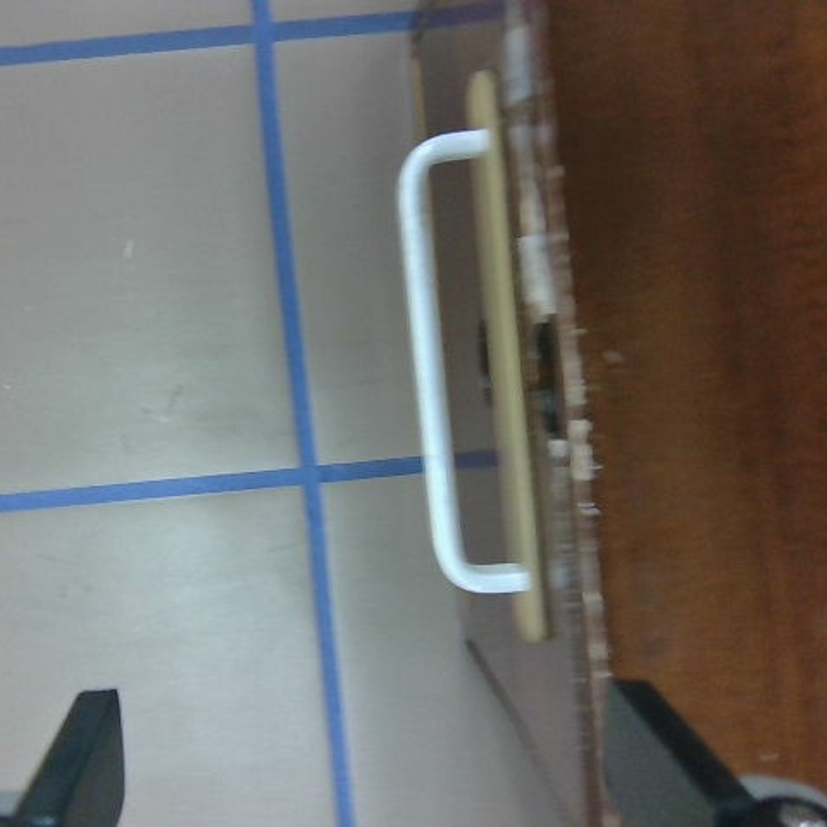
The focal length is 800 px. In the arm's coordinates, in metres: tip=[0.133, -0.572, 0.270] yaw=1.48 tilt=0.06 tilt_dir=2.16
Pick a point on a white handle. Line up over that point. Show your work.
White handle: at (495, 578)
Going straight down, the gripper lands at: (298, 484)
Gap right in the image: about 0.073 m
Gap up in the image: about -0.020 m
Image right, in the arm's axes = (cos(yaw), sin(yaw)) = (cos(1.48), sin(1.48)) = (0.091, 0.996)
Image up, in the arm's axes = (-sin(yaw), cos(yaw)) = (-0.996, 0.091)
Move = gap right * image right + gap up * image up = 0.073 * (0.091, 0.996) + (-0.020) * (-0.996, 0.091) = (0.027, 0.071) m
New position = tip + move = (0.133, -0.572) + (0.027, 0.071) = (0.160, -0.501) m
Length of the move = sqrt(0.027^2 + 0.071^2) = 0.076 m
Already lined up (within 0.02 m)? 0.076 >= 0.02, so no
